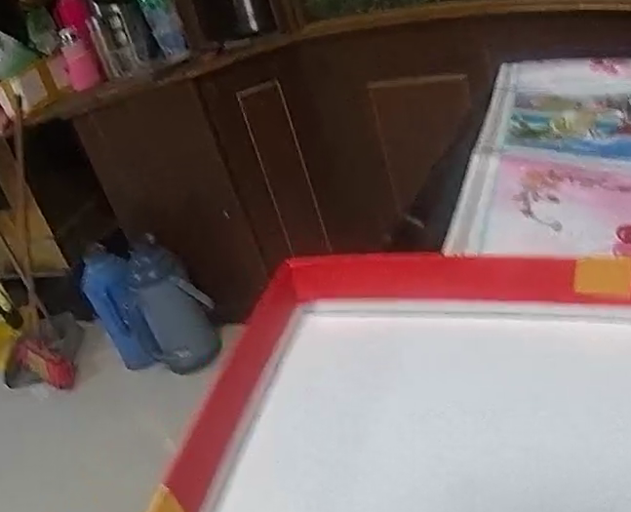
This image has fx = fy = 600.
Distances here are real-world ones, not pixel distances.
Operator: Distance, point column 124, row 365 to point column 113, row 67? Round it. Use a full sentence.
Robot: Point column 124, row 365 and point column 113, row 67 sit about 0.8 metres from each other.
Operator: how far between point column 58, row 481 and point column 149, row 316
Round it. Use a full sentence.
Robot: The distance from point column 58, row 481 to point column 149, row 316 is 0.5 metres.
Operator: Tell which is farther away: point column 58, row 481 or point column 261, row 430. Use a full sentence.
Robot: Between point column 261, row 430 and point column 58, row 481, the one that lies farther from the camera is point column 58, row 481.
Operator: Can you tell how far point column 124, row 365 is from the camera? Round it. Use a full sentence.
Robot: The depth of point column 124, row 365 is 1.7 metres.
